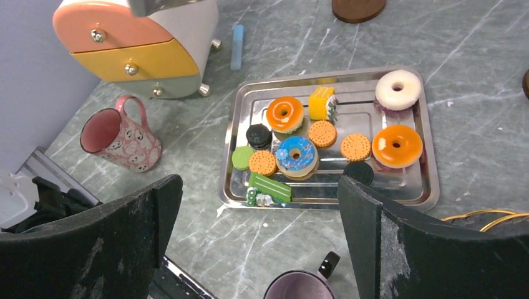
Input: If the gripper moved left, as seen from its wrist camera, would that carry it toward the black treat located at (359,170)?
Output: no
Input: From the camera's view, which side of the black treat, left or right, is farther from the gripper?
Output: right
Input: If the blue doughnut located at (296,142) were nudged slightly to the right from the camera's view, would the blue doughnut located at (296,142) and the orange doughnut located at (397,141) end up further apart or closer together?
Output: closer together
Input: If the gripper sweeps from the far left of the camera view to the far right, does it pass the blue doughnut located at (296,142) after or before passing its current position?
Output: after
